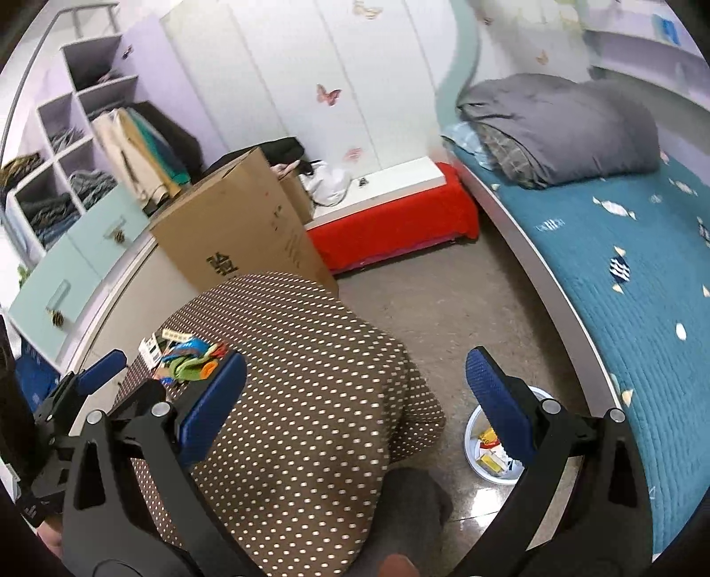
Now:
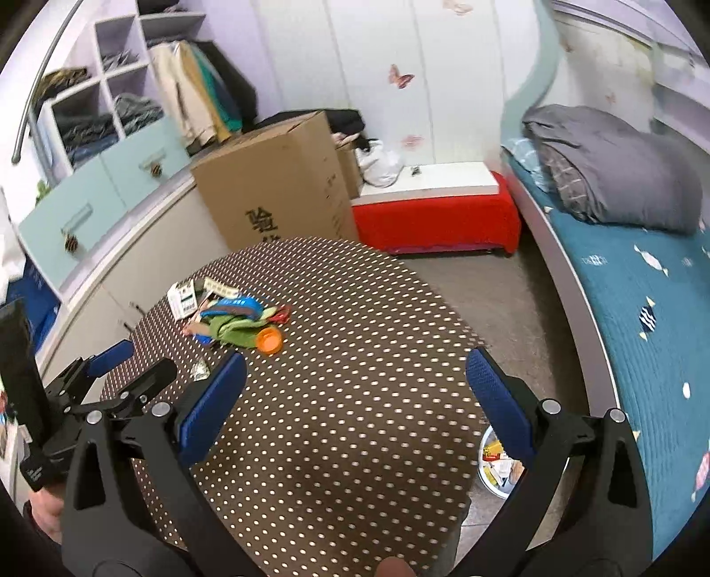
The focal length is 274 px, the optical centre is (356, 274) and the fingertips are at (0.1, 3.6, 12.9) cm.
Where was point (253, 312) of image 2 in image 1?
[196, 351]
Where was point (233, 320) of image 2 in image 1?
[185, 360]
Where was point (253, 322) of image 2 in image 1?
[198, 359]
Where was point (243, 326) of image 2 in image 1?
[192, 364]
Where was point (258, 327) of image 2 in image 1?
[202, 363]
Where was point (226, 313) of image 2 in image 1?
[179, 356]
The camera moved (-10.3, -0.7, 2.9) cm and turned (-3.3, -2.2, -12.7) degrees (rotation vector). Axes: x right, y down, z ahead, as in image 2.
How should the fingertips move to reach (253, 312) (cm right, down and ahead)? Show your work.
Same point in image 1: (196, 351)
Lens distortion: too large to triangulate
Depth: about 31.1 cm
Right of the camera: about -12.4 cm
Down from the camera: about 4.6 cm
From the fingertips = (right, down, depth) - fingertips = (-12.4, 4.6, 31.1) - (0.1, 3.6, 12.9) = (-12.5, 1.0, 18.2) cm
Would closing now pinch that exact spot? no
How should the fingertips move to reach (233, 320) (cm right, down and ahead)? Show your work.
Same point in image 1: (185, 360)
Lens distortion: too large to triangulate
Depth: about 31.6 cm
Right of the camera: about -15.4 cm
Down from the camera: about 5.9 cm
From the fingertips = (right, down, depth) - fingertips = (-15.4, 5.9, 31.6) - (0.1, 3.6, 12.9) = (-15.5, 2.3, 18.7) cm
Would closing now pinch that exact spot? no
